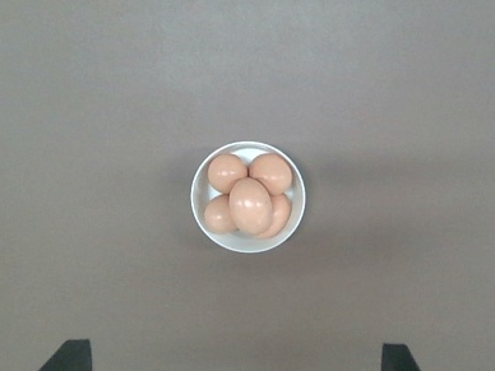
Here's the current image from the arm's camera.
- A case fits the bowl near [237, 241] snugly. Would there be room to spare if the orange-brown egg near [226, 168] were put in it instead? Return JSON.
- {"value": "yes"}
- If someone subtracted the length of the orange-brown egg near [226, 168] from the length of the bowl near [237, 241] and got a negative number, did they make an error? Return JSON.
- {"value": "yes"}
